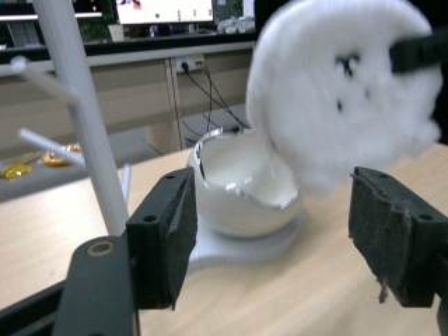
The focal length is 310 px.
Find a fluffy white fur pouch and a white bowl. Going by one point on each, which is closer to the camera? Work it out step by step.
Fluffy white fur pouch: at (338, 112), depth ≈ 20.2 cm
White bowl: at (249, 199), depth ≈ 28.3 cm
Depths: 20.2 < 28.3
Closer to the camera: fluffy white fur pouch
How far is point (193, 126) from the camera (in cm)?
218.7
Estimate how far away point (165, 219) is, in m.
0.074
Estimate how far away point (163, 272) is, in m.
0.071
